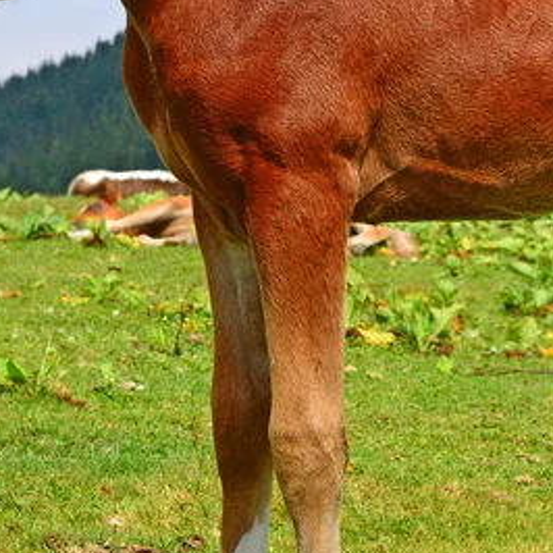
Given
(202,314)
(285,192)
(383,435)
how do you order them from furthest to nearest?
(202,314) > (383,435) > (285,192)

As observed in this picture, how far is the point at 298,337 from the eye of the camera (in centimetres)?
527

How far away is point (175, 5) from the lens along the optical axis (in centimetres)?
547

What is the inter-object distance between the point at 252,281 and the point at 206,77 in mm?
869

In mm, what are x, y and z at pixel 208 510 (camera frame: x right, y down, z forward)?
(-359, 1259, 8666)

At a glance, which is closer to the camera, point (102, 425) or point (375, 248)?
point (102, 425)

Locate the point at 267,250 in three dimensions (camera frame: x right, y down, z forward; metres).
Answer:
(-0.03, -0.09, 5.25)

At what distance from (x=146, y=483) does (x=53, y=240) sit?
10182 mm

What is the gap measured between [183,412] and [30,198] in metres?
14.3

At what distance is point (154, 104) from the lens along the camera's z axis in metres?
5.70

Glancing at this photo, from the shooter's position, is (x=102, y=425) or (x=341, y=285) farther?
(x=102, y=425)

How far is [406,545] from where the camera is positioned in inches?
325

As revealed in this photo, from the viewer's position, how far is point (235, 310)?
5881 millimetres

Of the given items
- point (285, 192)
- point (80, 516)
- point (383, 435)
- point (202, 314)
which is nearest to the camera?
point (285, 192)

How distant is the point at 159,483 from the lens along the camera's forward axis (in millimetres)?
9029

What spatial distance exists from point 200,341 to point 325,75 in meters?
7.95

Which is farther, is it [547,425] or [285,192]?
[547,425]

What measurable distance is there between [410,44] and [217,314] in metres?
1.29

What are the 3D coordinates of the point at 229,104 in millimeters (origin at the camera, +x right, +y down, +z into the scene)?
(-159, -579, 5281)

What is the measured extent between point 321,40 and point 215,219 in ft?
2.73

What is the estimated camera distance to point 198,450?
32.4 ft

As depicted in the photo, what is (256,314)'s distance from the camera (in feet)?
19.2

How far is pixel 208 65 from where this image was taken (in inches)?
210
